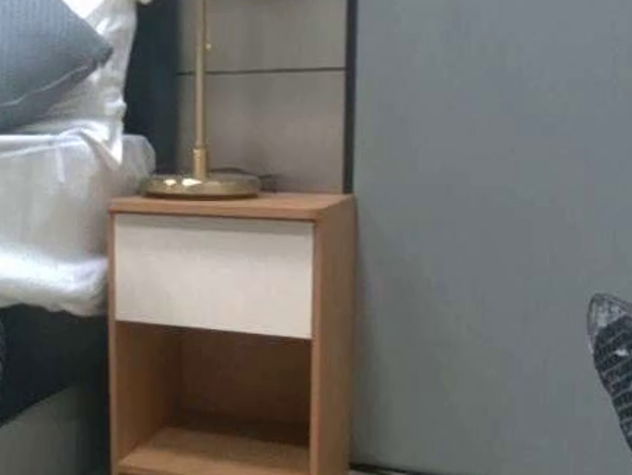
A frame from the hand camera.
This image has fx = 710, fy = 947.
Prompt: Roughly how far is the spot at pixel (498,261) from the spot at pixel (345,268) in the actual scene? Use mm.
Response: 280 mm.

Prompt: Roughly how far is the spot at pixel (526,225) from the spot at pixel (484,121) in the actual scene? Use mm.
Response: 160 mm.

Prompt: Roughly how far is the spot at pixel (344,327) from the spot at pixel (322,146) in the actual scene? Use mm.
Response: 266 mm.

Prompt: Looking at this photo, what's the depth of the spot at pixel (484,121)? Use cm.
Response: 130.7 cm.

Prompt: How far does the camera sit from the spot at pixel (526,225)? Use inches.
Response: 52.0 in.

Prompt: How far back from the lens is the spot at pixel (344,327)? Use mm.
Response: 1362 mm.

